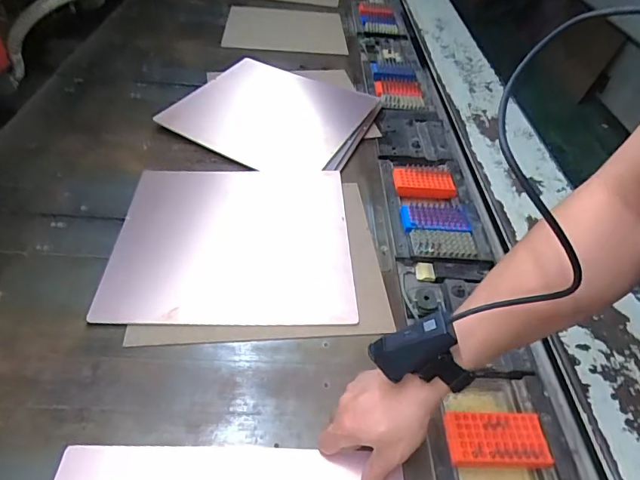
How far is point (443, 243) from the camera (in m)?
0.701
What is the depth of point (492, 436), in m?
0.484
